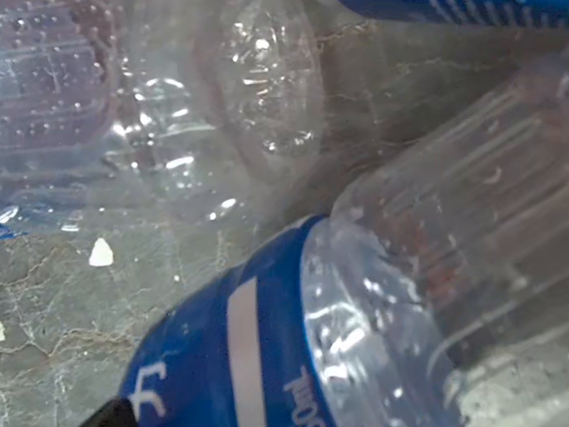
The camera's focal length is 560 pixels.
Question: Report the point-to-point distance between the surface at x=529, y=183 and the surface at x=19, y=224. [centimetres]
Answer: 11.8 centimetres

Question: How far from the surface at x=136, y=190 is the surface at x=122, y=308? [centimetres]
Answer: 8.1 centimetres

Question: What's the distance from my viewpoint to the surface at x=136, y=190? [centimetres]
Answer: 12.2 centimetres

Question: Please tell me the depth of the surface at x=19, y=224 as seen from the camera. [centimetres]
Answer: 15.0 centimetres

